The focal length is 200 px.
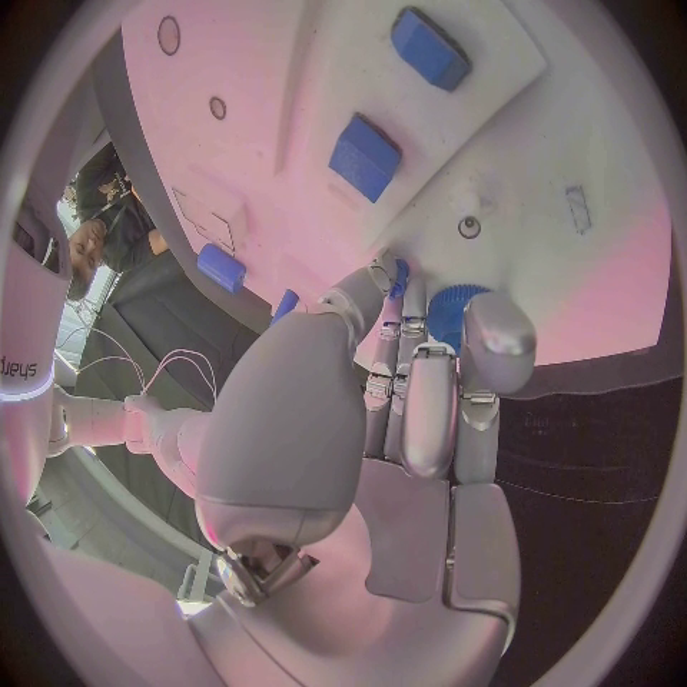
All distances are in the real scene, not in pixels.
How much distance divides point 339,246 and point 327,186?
0.129 feet

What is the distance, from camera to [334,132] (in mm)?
64

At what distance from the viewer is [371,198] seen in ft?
0.21

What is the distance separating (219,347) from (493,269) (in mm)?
1440

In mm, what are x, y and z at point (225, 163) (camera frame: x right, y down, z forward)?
(-83, -100, 96)

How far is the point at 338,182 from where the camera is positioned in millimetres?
86

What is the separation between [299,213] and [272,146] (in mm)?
43

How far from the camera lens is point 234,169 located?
0.325 feet

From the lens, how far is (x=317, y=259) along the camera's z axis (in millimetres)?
152

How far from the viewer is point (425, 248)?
0.326 ft

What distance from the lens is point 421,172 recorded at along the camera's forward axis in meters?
0.06

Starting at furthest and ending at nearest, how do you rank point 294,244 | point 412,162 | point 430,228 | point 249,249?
point 249,249, point 294,244, point 430,228, point 412,162

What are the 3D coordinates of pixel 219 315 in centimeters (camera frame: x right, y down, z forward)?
(-89.6, -17.1, 120.0)

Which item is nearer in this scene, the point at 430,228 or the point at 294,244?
the point at 430,228

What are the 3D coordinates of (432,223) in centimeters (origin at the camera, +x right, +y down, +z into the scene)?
(4.4, -4.9, 8.6)

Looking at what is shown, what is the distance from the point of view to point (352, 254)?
12.8 centimetres

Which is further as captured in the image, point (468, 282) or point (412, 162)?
point (468, 282)

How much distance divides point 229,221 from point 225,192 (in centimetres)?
2.1

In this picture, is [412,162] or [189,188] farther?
[189,188]

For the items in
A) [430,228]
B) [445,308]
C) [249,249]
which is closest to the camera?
[430,228]

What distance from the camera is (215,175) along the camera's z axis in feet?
0.35

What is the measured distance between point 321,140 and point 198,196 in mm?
120
